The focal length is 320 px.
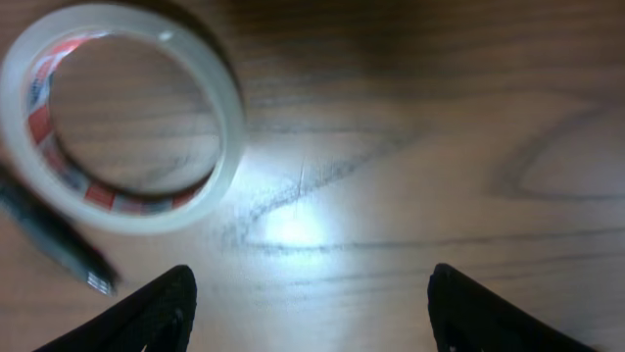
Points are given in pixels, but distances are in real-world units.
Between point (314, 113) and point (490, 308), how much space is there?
98 millimetres

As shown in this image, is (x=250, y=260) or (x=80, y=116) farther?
(x=250, y=260)

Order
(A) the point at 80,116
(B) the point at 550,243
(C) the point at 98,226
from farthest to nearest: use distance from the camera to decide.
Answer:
(B) the point at 550,243, (C) the point at 98,226, (A) the point at 80,116

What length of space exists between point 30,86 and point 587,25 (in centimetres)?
23.1

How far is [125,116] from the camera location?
0.135 m

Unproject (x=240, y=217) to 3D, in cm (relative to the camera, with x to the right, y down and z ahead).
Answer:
(-3.6, 2.0, 15.8)

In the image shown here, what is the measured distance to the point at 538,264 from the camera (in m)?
0.182

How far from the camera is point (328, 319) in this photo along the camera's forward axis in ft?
0.617

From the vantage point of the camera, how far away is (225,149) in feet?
0.470

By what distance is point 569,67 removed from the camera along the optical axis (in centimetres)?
13.9

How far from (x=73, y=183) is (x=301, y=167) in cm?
10.5

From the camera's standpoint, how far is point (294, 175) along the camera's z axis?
0.151 metres

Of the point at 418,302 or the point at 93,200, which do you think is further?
the point at 418,302

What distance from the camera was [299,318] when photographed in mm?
186

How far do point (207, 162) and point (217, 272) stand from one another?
2.47 inches

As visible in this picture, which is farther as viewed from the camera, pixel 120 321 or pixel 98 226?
pixel 98 226

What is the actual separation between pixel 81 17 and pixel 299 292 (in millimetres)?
161

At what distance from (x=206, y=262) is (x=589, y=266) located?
8.57 inches

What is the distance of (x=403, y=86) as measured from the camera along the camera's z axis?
138 mm

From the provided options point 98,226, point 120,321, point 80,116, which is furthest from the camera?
point 98,226

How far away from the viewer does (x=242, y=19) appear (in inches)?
4.86

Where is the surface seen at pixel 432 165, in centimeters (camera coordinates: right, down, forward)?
(5.8, -0.5, 15.3)

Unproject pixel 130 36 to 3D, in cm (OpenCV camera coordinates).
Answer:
(-7.2, -5.5, 12.3)
